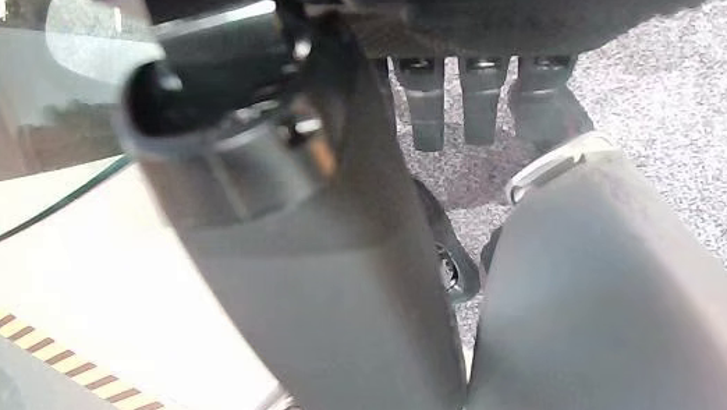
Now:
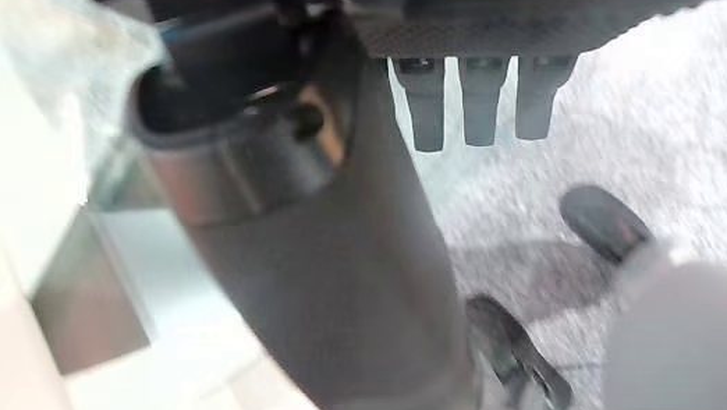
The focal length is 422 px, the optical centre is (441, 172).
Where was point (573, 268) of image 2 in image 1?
[506, 173]
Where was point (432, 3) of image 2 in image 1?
on the gripper
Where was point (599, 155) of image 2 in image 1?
hidden
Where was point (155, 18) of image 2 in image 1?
on the gripper
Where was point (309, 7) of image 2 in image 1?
on the gripper
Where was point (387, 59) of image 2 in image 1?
on the gripper
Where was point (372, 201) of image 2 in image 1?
on the gripper
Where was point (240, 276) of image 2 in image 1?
on the gripper
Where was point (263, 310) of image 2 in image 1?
on the gripper
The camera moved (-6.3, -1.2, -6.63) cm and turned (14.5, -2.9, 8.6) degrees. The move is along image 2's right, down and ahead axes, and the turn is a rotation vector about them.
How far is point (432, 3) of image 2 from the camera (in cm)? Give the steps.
In image 1: it moves with the camera, so can't triangulate
Estimated depth: about 6.9 cm
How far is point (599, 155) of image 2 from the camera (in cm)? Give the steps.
In image 1: hidden, so can't triangulate
Estimated depth: about 58.9 cm
